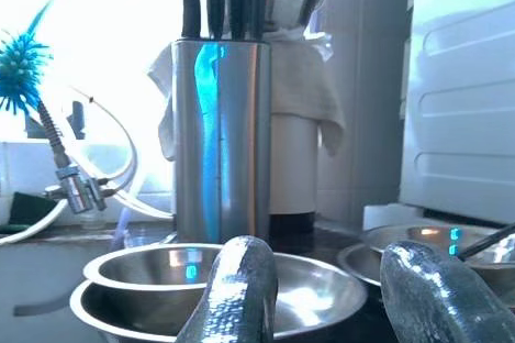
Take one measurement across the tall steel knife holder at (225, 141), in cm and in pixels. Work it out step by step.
Actual size ≈ 10.8 cm
Endpoints: (175, 141), (269, 141)
Apparent size = 269 - 175 = 94 px
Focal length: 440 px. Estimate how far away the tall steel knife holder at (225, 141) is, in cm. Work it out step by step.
Distance = focal length · actual size / apparent size = 440 · 10.8 / 94 = 50.6 cm
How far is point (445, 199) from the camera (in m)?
0.617
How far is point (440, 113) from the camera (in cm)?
61.9
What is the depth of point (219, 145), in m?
0.486
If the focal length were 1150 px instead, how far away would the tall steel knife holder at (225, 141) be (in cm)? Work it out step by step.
Distance = focal length · actual size / apparent size = 1150 · 10.8 / 94 = 132.1 cm
